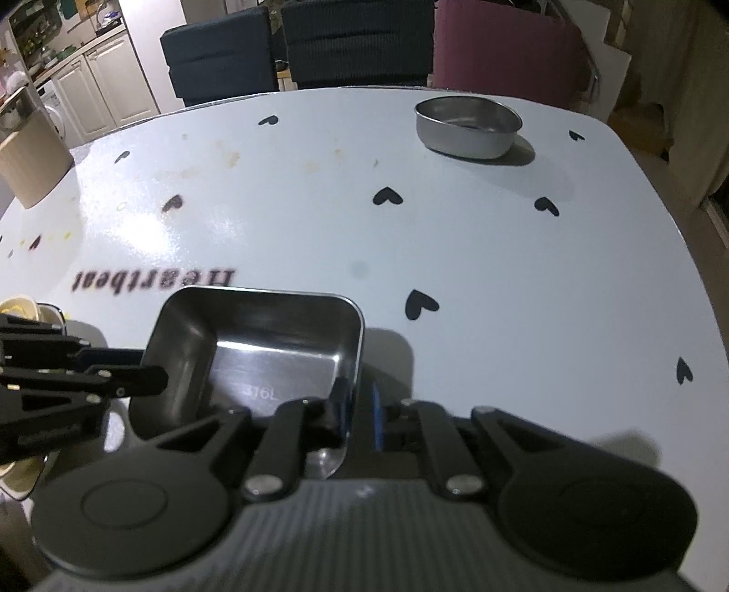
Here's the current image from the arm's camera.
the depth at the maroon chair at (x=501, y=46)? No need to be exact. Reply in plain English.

About 1125 millimetres from the camera.

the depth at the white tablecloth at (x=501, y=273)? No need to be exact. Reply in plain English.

About 244 millimetres from the camera.

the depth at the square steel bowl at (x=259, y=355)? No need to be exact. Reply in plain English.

About 194 millimetres from the camera.

